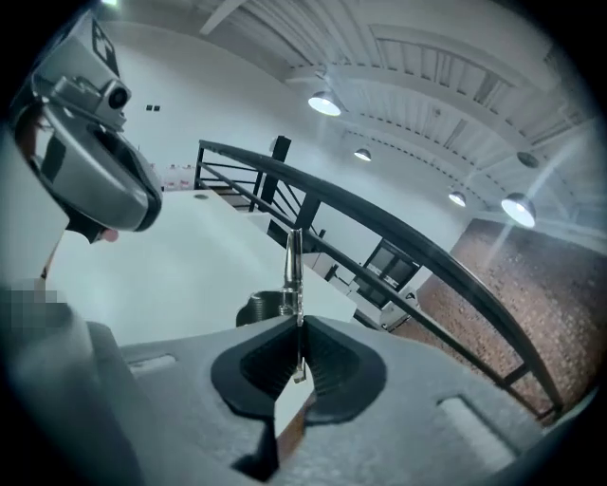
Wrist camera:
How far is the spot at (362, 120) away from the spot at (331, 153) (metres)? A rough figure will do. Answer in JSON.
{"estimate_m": 2.3}
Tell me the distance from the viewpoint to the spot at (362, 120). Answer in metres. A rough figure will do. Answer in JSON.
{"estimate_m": 3.2}
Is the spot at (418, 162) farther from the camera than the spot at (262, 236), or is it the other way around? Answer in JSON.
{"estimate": "spot at (418, 162)"}
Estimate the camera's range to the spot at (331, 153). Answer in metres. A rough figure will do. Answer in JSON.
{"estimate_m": 5.3}
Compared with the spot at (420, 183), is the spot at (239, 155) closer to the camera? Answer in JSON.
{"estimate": true}
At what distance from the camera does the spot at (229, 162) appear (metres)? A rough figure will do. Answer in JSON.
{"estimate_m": 2.5}
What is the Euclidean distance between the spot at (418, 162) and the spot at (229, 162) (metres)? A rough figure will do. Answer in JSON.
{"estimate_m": 6.1}
